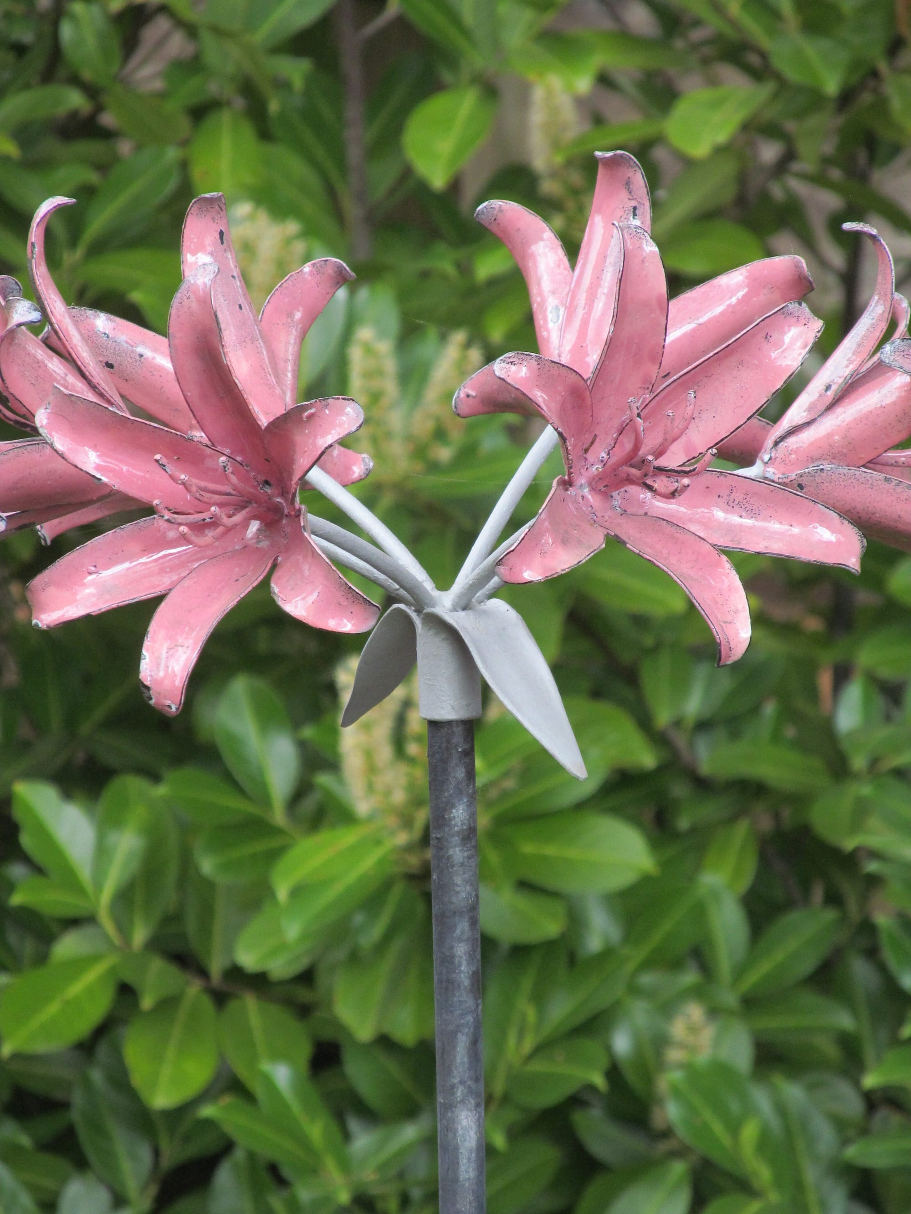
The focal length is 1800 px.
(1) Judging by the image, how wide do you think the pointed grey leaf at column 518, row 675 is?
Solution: Maybe 20 millimetres.
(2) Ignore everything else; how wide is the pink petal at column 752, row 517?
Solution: It measures about 23 millimetres.
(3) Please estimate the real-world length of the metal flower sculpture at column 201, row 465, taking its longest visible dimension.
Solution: That's around 165 millimetres.
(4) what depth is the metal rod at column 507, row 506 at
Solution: About 632 millimetres from the camera.
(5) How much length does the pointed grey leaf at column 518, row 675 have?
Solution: 68 millimetres, roughly.
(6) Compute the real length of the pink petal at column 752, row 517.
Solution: It's 80 millimetres long.
